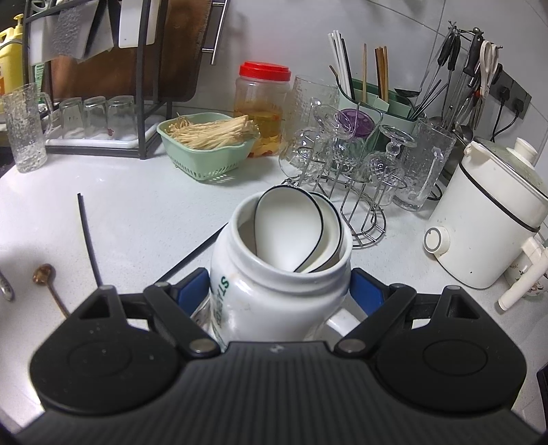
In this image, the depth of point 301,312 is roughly 0.102 m.
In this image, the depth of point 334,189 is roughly 0.395 m.
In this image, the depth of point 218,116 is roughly 0.425 m.
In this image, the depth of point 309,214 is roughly 0.127 m.
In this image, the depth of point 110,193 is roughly 0.302 m.
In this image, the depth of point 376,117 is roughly 0.388 m.
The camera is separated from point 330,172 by 0.366 m.
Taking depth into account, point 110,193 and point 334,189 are 0.338 m apart.
